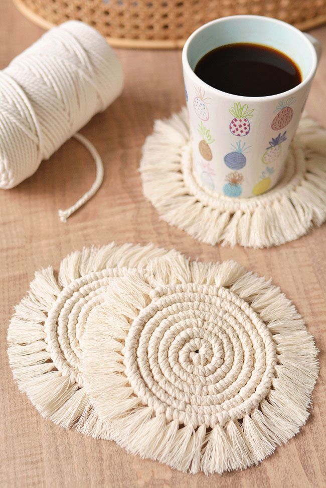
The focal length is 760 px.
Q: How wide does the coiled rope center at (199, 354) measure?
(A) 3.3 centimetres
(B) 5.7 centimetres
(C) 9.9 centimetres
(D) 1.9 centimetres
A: C
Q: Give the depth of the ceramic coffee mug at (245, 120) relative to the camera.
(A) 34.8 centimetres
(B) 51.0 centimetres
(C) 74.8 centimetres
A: B
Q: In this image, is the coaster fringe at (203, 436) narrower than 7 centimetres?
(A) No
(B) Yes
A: A
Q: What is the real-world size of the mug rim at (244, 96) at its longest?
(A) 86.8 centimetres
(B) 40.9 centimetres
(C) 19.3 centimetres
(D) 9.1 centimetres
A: D
